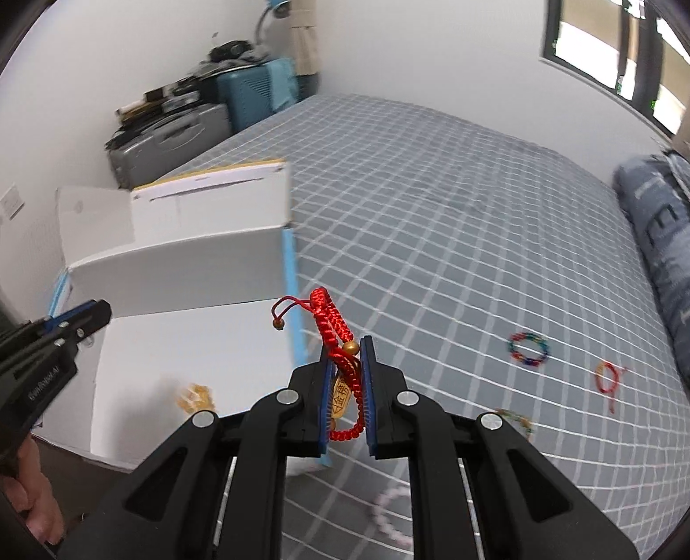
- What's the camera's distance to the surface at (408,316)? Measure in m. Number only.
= 0.352
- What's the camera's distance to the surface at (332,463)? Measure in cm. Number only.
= 22.8
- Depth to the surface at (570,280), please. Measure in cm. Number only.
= 41.8
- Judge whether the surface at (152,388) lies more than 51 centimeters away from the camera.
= No.
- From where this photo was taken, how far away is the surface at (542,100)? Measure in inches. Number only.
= 25.7
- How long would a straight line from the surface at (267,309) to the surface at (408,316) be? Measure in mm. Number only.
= 188
